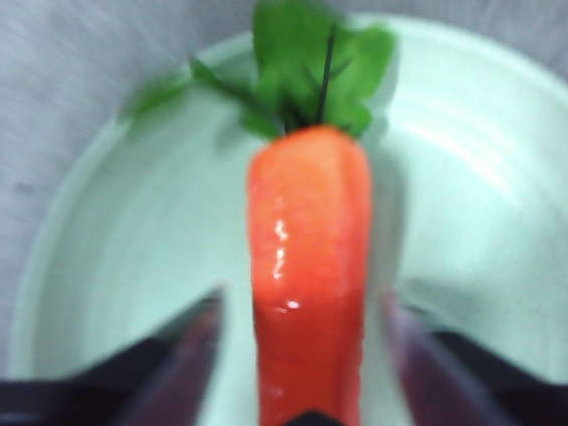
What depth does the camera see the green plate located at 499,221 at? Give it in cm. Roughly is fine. Roughly 14 cm
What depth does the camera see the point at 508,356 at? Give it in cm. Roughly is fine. Roughly 13 cm
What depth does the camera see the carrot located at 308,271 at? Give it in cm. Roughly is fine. Roughly 12 cm
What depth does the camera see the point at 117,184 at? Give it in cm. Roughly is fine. Roughly 19 cm
